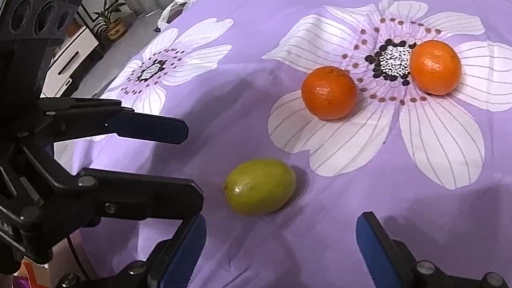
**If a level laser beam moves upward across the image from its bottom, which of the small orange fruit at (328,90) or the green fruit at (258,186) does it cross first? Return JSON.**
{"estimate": "the green fruit"}

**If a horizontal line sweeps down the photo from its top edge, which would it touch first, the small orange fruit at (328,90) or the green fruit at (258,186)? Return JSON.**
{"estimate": "the small orange fruit"}

